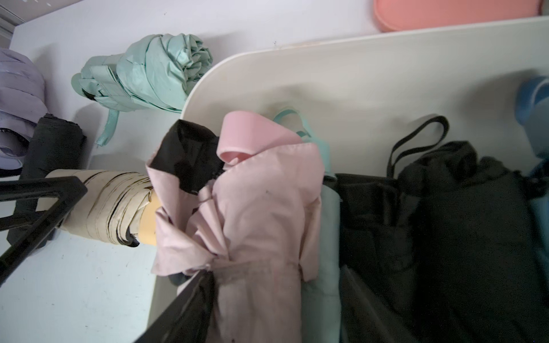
To face the cream storage box at pixel x=326, y=74 head-on, the hand should translate 37 millimeters to the right and 83 millimeters up.
Aligning the TCP with the beige umbrella at pixel x=109, y=204 requires a shift to the left.
The fingertips would draw level with the beige umbrella at pixel x=109, y=204 after a forward move of 92 millimeters.
